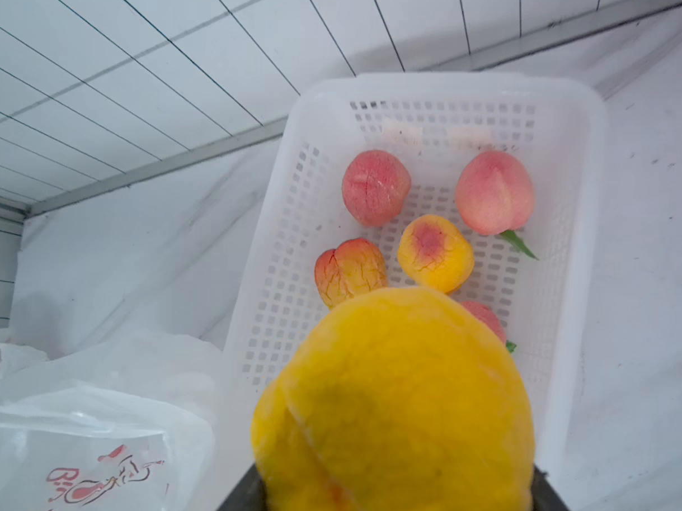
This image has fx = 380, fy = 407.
**Question:** How far would the fingers have to move in a straight line to touch the round pink peach near 376,183?
(A) 10.0 centimeters (B) 29.5 centimeters (C) 17.2 centimeters (D) 5.8 centimeters
**Answer:** (B) 29.5 centimeters

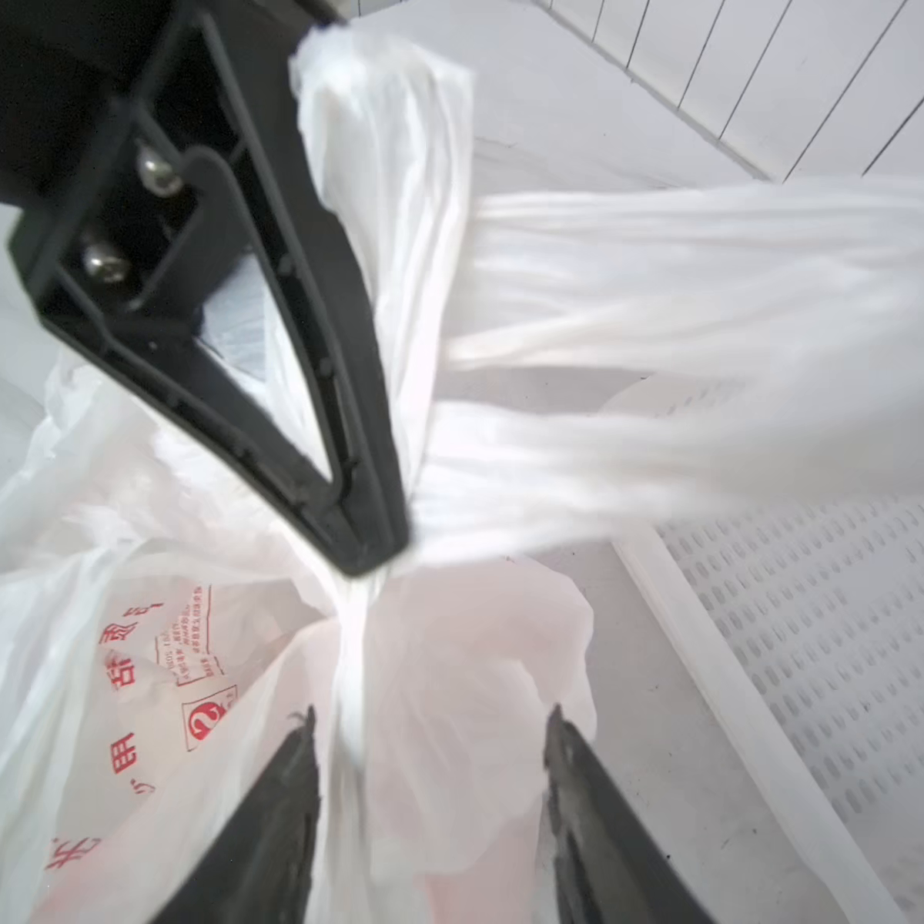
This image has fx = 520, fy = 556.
**Question:** How far would the fingers have to move in a straight line to touch the bag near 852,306?
(A) 52.4 centimeters (B) 17.0 centimeters (C) 29.8 centimeters (D) 9.7 centimeters
**Answer:** (D) 9.7 centimeters

